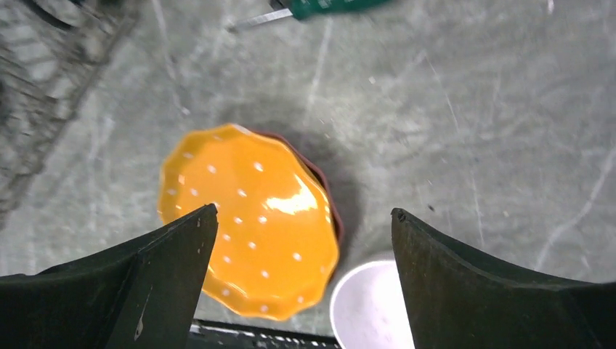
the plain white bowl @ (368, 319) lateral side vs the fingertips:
right
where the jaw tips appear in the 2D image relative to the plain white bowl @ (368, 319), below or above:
above
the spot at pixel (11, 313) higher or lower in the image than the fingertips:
lower
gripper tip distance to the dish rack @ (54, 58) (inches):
17
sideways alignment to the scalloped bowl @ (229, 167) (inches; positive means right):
-3
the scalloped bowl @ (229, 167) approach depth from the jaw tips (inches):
4
